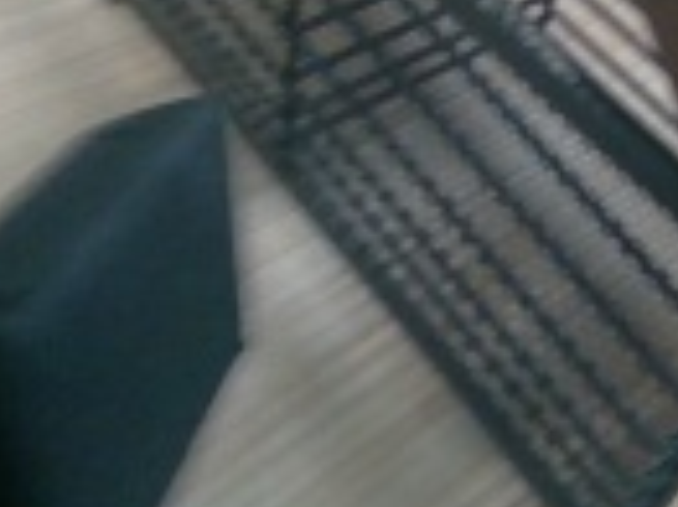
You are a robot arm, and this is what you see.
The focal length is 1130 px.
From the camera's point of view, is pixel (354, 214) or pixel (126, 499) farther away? Pixel (354, 214).
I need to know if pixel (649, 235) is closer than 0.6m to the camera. Yes.
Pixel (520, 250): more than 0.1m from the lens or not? Yes.
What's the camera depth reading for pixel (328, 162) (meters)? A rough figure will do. 0.29m.
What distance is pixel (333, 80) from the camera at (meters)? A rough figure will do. 0.30m.
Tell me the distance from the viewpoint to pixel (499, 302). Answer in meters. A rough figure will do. 0.27m.
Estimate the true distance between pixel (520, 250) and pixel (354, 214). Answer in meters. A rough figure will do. 0.04m.
